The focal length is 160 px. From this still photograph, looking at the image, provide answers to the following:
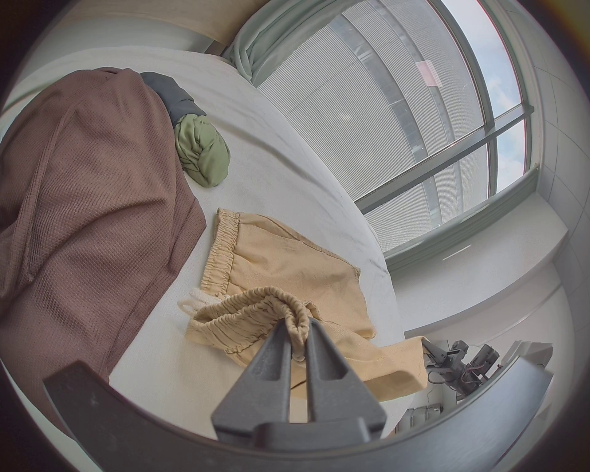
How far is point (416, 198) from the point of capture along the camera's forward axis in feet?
4.115

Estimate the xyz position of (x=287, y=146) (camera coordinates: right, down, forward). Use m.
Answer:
(-0.026, -0.354, 0.572)

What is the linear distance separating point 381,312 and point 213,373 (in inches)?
27.24

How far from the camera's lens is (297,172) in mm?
525

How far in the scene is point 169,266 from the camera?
0.138 metres

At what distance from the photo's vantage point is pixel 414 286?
5.332 feet

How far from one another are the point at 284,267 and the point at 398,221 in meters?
1.654

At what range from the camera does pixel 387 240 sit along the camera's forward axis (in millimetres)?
1657

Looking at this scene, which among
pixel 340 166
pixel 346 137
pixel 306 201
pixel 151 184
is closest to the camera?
pixel 151 184

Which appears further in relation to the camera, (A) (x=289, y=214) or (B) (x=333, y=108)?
(B) (x=333, y=108)

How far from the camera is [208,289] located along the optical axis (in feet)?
0.496

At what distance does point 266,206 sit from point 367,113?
1.177 meters

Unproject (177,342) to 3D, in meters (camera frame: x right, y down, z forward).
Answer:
(-0.111, 0.101, 0.112)

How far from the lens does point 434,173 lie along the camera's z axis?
40.51 inches

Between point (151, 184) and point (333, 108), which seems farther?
point (333, 108)

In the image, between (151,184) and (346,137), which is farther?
(346,137)

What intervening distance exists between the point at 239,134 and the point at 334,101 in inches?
37.55

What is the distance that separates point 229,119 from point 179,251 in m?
0.369

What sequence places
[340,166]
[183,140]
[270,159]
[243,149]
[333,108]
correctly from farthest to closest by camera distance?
1. [340,166]
2. [333,108]
3. [270,159]
4. [243,149]
5. [183,140]

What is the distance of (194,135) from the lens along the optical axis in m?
0.184

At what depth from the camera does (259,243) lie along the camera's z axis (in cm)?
22.5

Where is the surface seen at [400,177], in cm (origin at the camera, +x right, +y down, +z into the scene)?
(94.4, -52.5, 120.8)

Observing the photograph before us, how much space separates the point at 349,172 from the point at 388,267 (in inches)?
50.91
